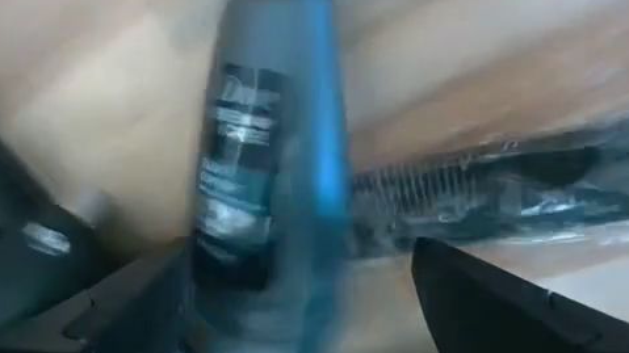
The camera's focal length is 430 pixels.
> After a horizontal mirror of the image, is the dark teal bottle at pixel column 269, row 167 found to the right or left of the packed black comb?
Right.
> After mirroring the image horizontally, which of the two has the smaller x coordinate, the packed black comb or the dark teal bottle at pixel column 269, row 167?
The packed black comb.
